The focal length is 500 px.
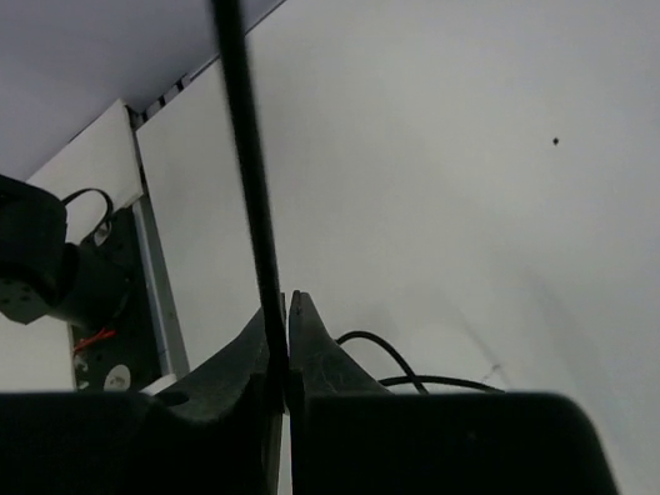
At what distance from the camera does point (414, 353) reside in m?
0.285

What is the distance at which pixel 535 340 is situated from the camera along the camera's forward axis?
0.256m

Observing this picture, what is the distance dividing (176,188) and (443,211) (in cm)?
26.8

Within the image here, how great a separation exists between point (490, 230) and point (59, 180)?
519 millimetres

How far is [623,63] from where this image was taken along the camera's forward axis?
29.6 centimetres

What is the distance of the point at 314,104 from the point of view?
418 mm

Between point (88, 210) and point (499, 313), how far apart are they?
17.29 inches

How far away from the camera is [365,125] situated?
37.8cm

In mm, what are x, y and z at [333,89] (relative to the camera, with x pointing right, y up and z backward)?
(2, 133, -414)

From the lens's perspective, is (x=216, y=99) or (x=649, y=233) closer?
(x=649, y=233)

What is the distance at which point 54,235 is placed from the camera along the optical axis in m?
0.348

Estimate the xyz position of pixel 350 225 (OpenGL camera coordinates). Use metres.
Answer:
(0.014, 0.015, -0.345)

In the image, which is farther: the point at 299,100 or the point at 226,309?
the point at 299,100

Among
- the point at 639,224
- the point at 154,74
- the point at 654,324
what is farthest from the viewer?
the point at 154,74

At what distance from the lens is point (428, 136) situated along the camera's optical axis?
343 millimetres

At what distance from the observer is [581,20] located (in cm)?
32.1

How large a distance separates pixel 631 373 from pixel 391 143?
206mm
